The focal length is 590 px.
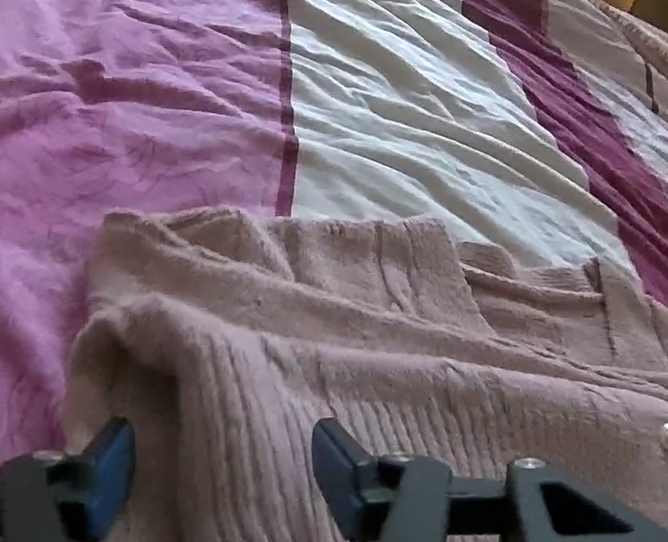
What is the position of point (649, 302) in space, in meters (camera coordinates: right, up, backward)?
(0.236, -0.021, -0.395)

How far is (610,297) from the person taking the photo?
37.5 cm

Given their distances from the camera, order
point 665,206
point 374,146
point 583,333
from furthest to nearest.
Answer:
1. point 665,206
2. point 374,146
3. point 583,333

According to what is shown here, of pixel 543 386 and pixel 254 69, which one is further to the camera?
pixel 254 69

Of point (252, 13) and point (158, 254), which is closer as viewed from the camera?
point (158, 254)

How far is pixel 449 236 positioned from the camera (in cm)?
33.7

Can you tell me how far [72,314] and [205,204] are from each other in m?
0.109

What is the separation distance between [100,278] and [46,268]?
28 millimetres

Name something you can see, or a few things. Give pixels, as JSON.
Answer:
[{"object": "pink sweater", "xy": [373, 354]}]

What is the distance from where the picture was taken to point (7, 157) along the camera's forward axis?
25.6 centimetres

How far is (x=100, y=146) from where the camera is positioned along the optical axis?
304 millimetres

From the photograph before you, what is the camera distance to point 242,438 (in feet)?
0.510

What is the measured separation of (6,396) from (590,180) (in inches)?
19.96

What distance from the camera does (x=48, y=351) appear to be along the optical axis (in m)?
0.198

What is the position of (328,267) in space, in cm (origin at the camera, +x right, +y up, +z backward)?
(-0.3, 0.2, -29.1)

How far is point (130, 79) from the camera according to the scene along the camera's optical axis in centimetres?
36.0

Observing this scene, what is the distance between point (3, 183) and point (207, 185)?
113 millimetres

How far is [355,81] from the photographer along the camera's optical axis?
1.591ft
